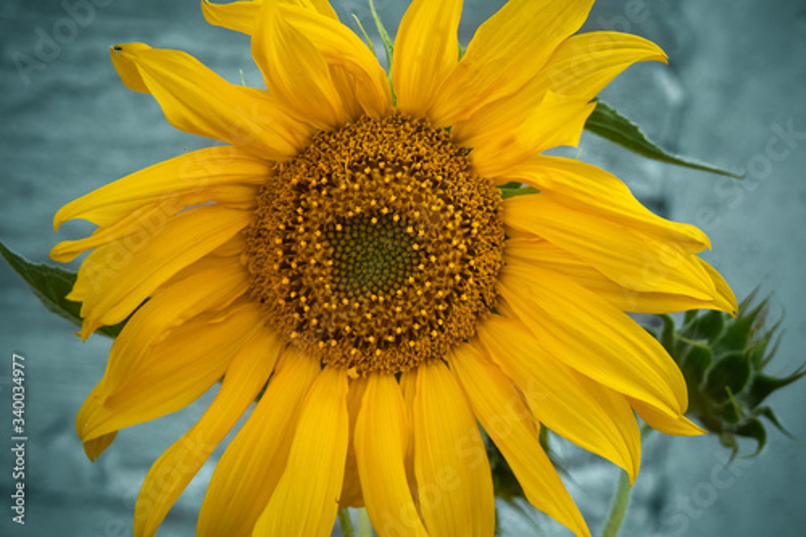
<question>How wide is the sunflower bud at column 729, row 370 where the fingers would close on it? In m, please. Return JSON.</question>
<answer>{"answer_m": 0.052}</answer>
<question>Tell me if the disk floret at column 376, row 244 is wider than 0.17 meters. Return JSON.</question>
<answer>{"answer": false}</answer>
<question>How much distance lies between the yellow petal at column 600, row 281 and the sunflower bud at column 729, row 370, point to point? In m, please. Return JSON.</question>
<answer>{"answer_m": 0.086}</answer>
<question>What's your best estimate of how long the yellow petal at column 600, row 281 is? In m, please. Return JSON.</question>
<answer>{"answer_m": 0.070}</answer>
